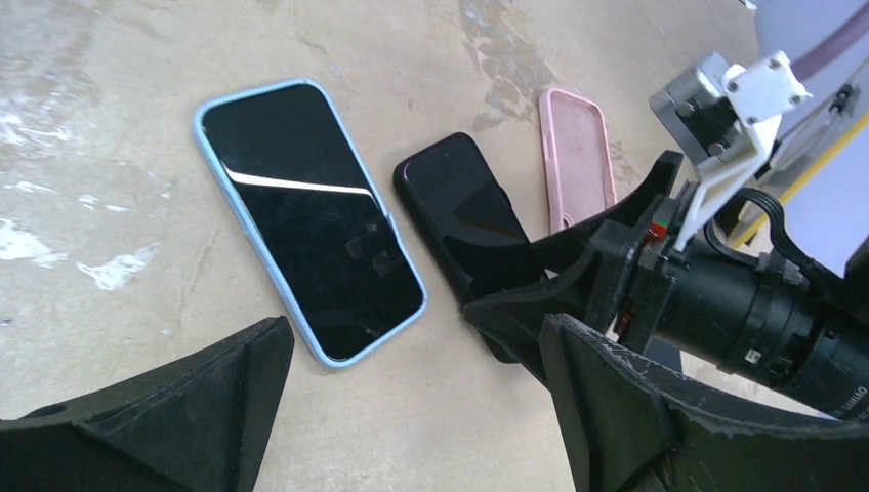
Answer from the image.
- the blue phone @ (282, 156) est. width (cm): 7.4
- the black phone @ (451, 194) vs the light blue case @ (231, 194) nearer: light blue case
- the blue phone @ (282, 156) distance from lens (cm): 22.9
- true length of the blue phone @ (282, 156) (cm): 15.0
